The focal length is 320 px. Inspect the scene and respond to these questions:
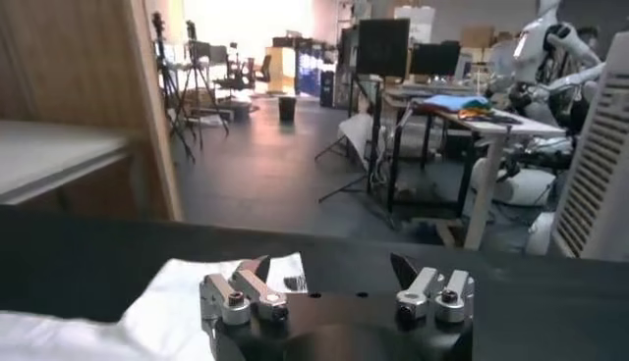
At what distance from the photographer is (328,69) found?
639.4cm

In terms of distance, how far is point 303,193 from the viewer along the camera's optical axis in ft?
8.548

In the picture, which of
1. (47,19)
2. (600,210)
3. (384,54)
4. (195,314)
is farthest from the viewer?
(384,54)

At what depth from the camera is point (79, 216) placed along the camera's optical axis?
540mm

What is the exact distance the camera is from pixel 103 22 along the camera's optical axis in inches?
45.22

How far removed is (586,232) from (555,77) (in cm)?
179.3

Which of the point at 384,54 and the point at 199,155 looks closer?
the point at 384,54

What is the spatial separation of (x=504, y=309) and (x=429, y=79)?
12.295 feet

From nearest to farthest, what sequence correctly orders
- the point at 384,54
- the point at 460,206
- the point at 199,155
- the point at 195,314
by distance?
the point at 195,314 → the point at 384,54 → the point at 460,206 → the point at 199,155

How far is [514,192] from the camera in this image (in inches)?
92.60

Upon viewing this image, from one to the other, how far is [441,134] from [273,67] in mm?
3784

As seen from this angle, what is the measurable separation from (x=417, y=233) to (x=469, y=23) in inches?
233.90

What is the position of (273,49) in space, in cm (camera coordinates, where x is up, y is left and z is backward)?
(259.1, 80.8, -611.9)

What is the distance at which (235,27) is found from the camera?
19.427 feet

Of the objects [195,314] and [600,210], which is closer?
[195,314]

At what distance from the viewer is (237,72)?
5739 millimetres

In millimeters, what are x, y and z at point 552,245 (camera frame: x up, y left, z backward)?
(-220, -871, -1180)

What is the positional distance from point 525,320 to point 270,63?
6.350 metres

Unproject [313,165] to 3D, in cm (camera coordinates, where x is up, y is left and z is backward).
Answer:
(20.8, 3.3, -325.3)

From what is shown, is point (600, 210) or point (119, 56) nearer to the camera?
point (600, 210)

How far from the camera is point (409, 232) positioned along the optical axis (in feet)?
6.649

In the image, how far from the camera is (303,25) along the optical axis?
6176 mm

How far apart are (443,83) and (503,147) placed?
231.3cm
